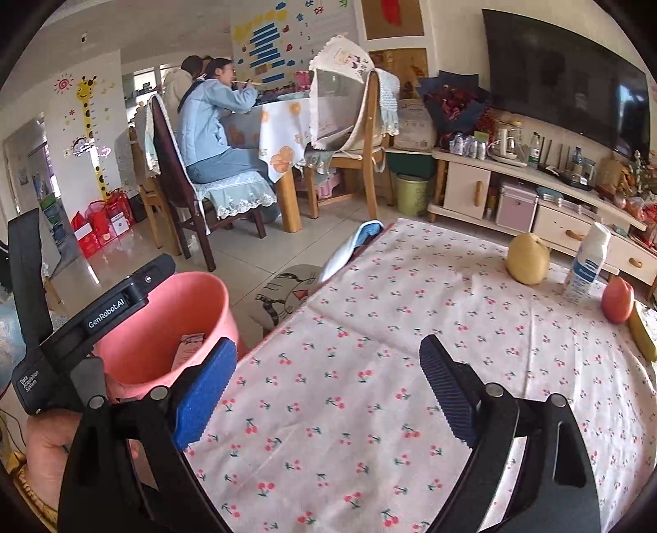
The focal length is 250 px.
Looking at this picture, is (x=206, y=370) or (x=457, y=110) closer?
(x=206, y=370)

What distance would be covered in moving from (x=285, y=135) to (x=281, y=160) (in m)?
0.136

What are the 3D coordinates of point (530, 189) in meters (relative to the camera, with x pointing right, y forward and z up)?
(1.068, 0.984, 0.441)

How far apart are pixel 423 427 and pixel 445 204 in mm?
1375

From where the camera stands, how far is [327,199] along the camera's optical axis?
69.88 inches

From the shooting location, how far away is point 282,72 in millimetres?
1707

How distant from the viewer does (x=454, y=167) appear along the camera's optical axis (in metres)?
1.168

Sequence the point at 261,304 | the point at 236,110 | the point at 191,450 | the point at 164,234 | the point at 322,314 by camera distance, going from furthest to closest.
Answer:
the point at 164,234, the point at 236,110, the point at 261,304, the point at 322,314, the point at 191,450

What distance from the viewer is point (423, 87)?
109.1cm

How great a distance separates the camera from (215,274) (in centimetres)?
124.1

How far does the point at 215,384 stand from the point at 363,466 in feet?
0.549

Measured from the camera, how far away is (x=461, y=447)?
166 millimetres

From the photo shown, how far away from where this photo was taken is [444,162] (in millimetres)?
1203

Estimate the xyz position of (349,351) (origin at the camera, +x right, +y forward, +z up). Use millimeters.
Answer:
(21, 275, -90)

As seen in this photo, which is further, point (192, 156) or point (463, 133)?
point (463, 133)

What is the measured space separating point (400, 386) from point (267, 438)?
14.1 centimetres

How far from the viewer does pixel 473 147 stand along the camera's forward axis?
104.7 cm
